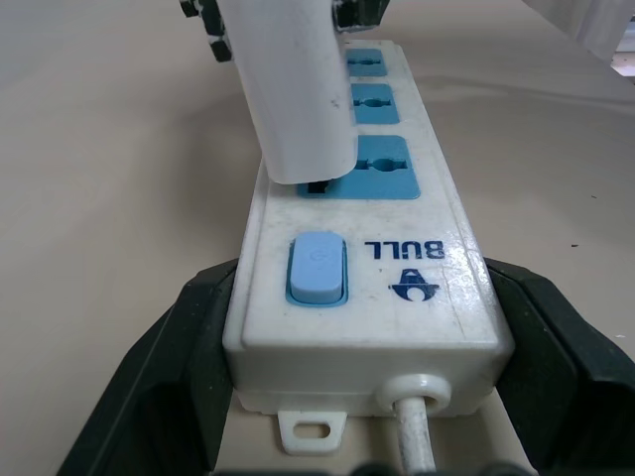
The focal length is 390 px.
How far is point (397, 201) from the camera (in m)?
0.100
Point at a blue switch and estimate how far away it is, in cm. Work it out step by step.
Position in the image: (316, 265)
Edges: (288, 269), (346, 269)
Size in pixels = 346 − 288 = 58 px
Actual size ≈ 1.2 cm
Distance = focal length × actual size / size in pixels = 390 × 1.2 / 58 = 8.1 cm
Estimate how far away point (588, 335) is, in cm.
6.3
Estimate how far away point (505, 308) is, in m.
0.079
